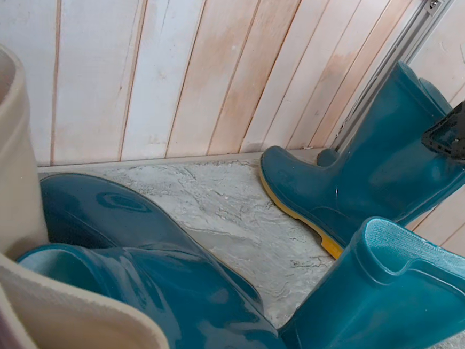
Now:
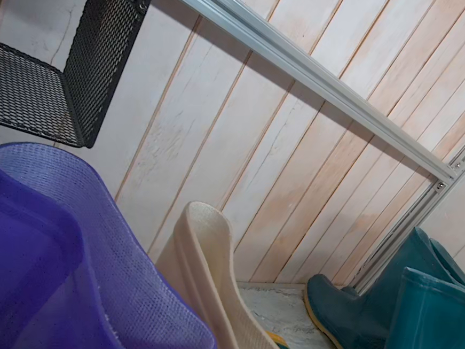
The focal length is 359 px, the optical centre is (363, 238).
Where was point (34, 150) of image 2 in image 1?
out of view
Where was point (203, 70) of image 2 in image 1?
out of view
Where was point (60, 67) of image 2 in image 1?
out of view
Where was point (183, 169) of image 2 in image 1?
[48, 0]
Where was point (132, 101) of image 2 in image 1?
out of view
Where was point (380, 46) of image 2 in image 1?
out of view
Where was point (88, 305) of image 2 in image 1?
out of view
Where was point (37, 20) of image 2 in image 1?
out of view
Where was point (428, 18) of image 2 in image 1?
out of view
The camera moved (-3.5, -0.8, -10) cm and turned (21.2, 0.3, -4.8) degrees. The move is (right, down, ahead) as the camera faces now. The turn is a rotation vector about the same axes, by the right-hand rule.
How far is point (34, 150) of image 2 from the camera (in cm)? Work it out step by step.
Same point in image 1: out of view, so can't triangulate
Depth: about 19.9 cm
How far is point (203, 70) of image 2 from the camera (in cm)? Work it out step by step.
Same point in image 1: out of view, so can't triangulate
Depth: about 41.9 cm
